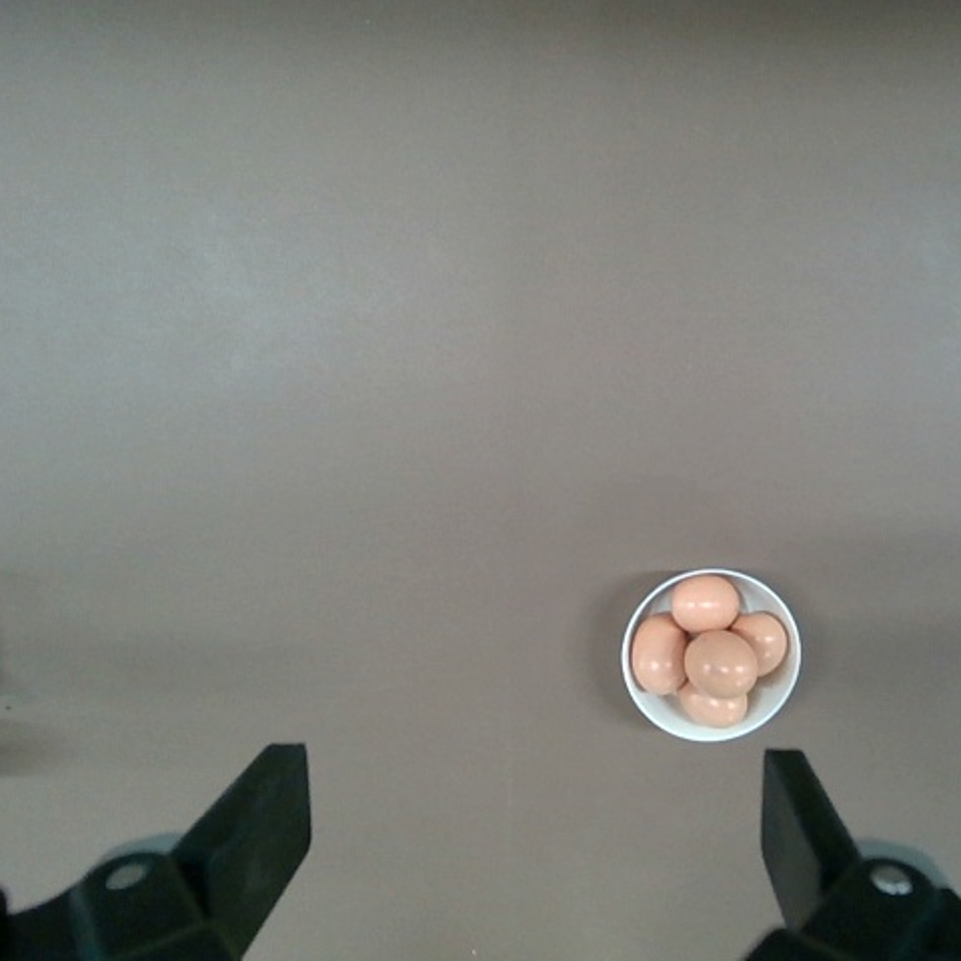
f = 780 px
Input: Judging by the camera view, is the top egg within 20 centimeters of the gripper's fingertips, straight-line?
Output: No
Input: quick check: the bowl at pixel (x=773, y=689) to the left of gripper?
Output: No
